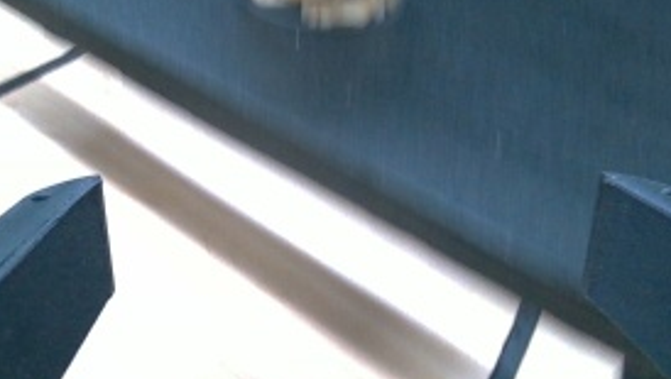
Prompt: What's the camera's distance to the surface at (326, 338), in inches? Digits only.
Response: 13.2

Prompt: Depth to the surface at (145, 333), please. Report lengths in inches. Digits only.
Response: 12.5

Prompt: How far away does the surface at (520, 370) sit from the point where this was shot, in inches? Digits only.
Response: 13.6

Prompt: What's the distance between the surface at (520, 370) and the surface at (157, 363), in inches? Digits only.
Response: 8.7

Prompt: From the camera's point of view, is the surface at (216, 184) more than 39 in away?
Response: no

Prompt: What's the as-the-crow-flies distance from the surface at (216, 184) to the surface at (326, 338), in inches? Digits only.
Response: 5.9

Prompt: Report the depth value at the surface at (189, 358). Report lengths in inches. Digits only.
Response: 12.3

